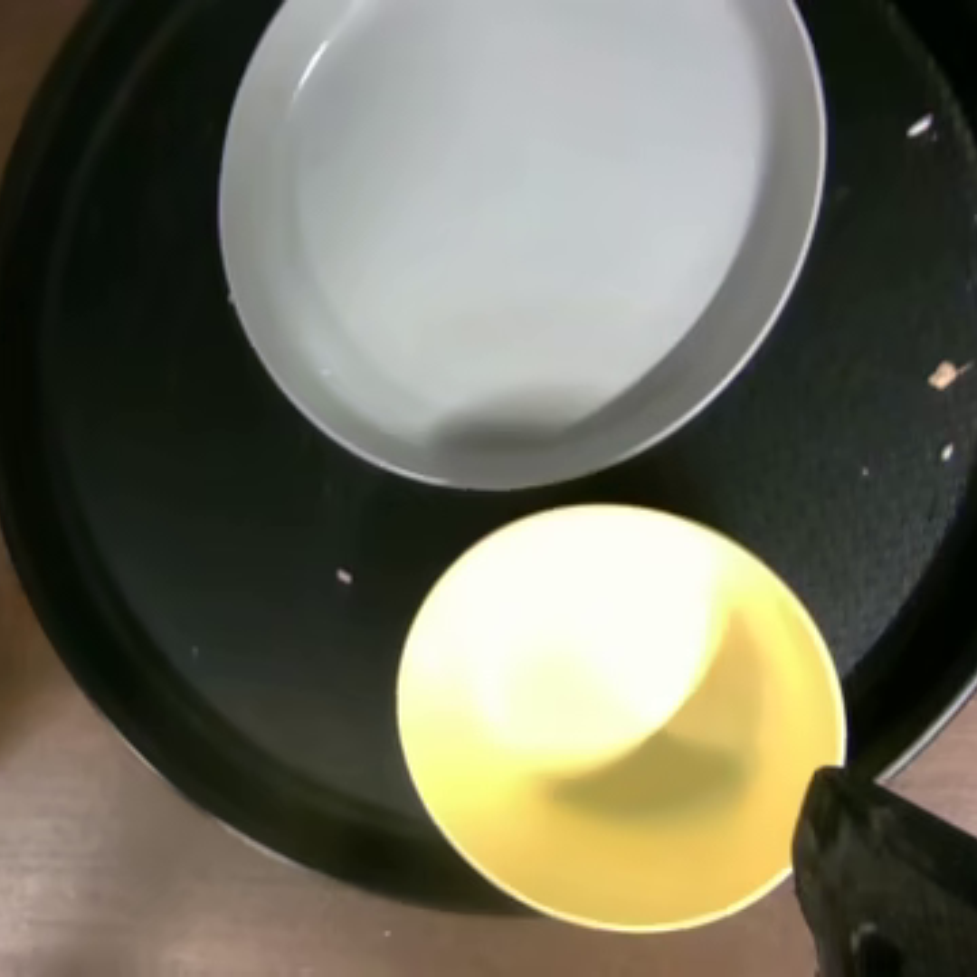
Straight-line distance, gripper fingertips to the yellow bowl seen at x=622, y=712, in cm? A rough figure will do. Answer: 20 cm
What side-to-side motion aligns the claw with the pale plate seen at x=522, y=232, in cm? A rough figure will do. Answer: Right by 5 cm
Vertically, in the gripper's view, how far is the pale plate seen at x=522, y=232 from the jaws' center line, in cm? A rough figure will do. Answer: Up by 3 cm
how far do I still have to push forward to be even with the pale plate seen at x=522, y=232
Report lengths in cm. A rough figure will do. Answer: 22 cm
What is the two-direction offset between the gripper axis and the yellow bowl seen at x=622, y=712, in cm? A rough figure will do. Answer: Right by 8 cm / down by 10 cm
